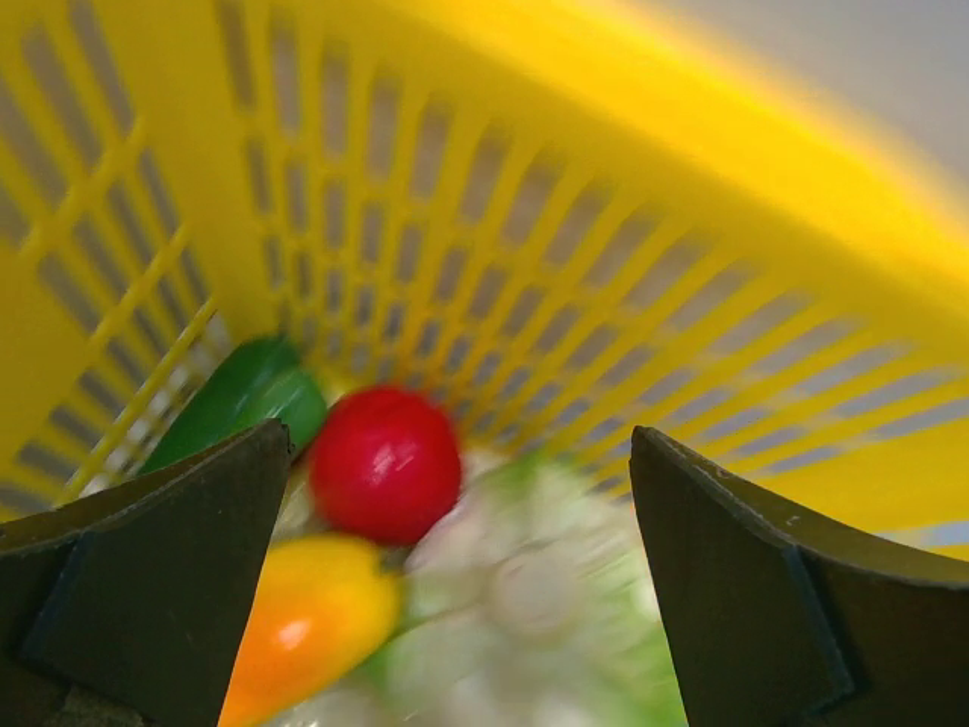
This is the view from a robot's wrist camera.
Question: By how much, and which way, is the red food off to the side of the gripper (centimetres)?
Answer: left 3.5 centimeters

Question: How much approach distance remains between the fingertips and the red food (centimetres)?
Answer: approx. 4.7 centimeters

